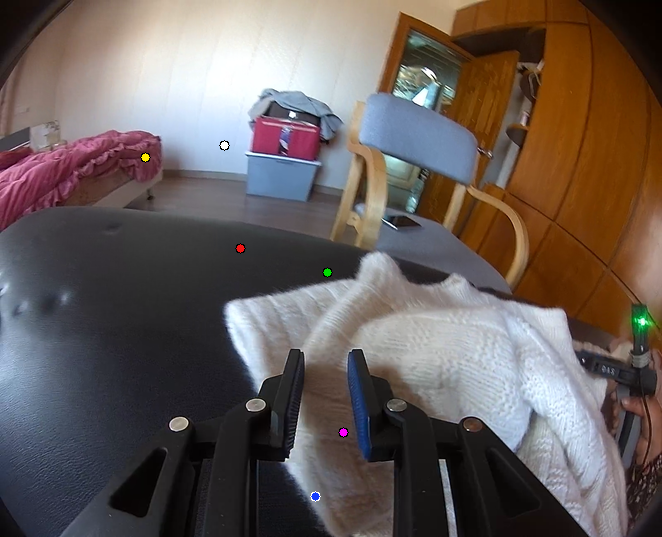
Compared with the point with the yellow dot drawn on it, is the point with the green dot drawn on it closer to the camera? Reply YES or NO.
YES
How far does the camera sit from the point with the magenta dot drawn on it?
about 10.9 cm
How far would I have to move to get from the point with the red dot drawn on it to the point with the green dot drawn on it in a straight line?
about 9.6 cm
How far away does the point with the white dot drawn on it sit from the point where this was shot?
about 191.0 cm
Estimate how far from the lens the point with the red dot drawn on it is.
about 25.8 cm
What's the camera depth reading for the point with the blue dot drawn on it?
about 9.1 cm
